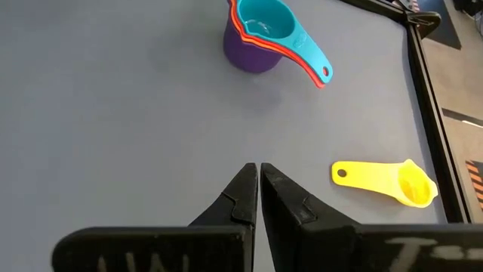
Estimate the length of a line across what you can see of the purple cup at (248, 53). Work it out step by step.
True span ≈ 6.9 cm
Edge pixels: (224, 35), (269, 69)
Span in pixels = √((269 − 224)² + (69 − 35)²) = 56 px
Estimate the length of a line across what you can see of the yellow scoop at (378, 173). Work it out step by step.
True span ≈ 12.7 cm
Edge pixels: (339, 161), (437, 191)
Span in pixels = √((437 − 339)² + (191 − 161)²) = 102 px
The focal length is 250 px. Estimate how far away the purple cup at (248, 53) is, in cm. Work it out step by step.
Distance from the camera = focal length × true span / span in pixels = 250 × 6.9 / 56 = 30.8 cm
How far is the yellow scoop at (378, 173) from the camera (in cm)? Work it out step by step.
Distance from the camera = focal length × true span / span in pixels = 250 × 12.7 / 102 = 31.1 cm
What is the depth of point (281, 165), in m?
0.276
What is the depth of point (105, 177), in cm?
21.9
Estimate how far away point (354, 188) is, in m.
0.292
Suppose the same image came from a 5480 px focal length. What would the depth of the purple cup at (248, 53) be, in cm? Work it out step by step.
Distance from the camera = focal length × true span / span in pixels = 5480 × 6.9 / 56 = 675.2 cm
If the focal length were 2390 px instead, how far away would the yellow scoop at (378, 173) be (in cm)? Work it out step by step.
Distance from the camera = focal length × true span / span in pixels = 2390 × 12.7 / 102 = 297.6 cm
